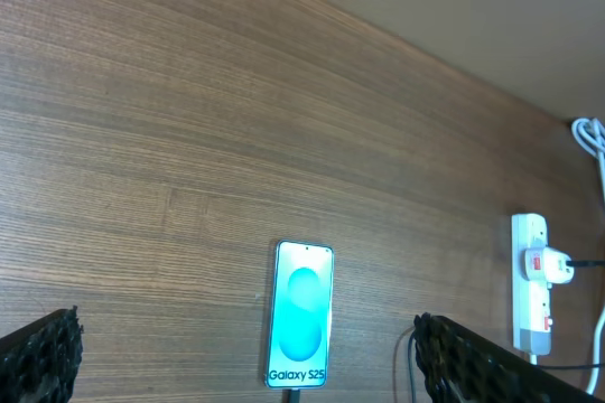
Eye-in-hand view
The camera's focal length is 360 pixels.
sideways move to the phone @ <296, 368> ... right: 0.04 metres
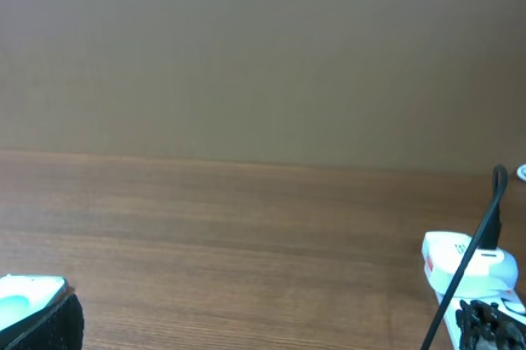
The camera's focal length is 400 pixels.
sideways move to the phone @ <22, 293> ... left: 0.23 metres
